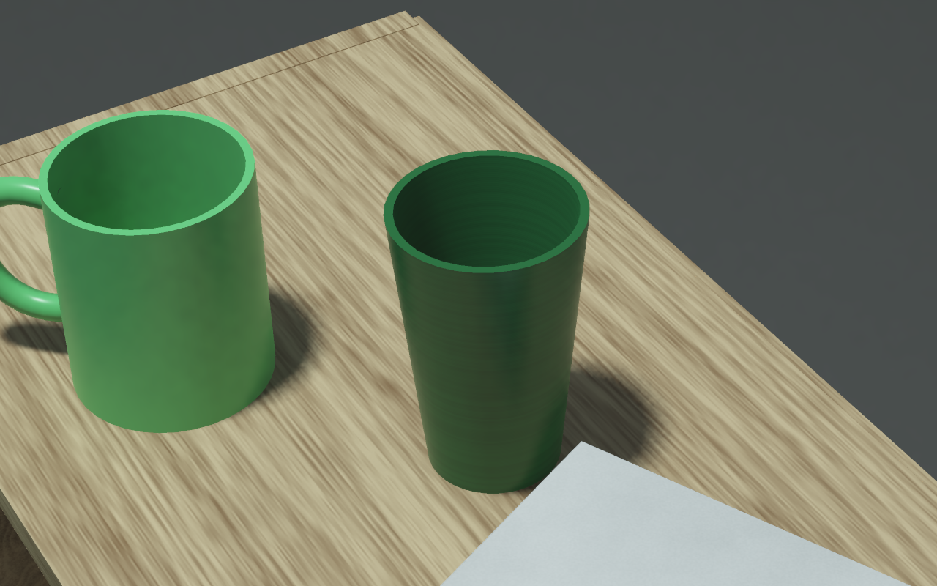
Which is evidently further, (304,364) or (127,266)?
(304,364)

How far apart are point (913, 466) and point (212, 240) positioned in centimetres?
24.6

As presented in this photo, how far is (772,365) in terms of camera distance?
83.6 centimetres

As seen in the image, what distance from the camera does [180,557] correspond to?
77.0cm

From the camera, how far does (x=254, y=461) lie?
2.642 feet

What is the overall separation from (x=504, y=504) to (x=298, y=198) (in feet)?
0.631

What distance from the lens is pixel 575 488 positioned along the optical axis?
27.74 inches

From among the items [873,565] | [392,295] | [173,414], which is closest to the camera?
[873,565]

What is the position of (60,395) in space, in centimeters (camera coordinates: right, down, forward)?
(-14.4, 3.6, 83.6)

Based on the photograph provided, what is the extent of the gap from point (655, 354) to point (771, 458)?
0.067m

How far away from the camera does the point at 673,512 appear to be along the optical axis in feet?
2.281

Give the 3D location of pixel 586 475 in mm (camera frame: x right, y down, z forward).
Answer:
(35, 54, 709)

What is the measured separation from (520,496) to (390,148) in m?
0.210

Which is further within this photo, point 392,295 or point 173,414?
point 392,295

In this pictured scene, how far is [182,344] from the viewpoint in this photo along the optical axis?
31.33 inches

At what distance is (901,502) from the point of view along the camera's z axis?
780mm

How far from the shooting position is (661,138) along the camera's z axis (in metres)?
3.209

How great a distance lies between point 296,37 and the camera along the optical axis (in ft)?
11.281

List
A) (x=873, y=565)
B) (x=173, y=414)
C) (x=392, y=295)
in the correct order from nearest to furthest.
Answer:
1. (x=873, y=565)
2. (x=173, y=414)
3. (x=392, y=295)

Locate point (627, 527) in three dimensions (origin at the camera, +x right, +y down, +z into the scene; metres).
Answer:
(0.046, 0.068, 0.691)

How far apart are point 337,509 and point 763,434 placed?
0.486 ft

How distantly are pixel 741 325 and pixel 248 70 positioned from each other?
0.260 m

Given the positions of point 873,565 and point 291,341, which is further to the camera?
point 291,341
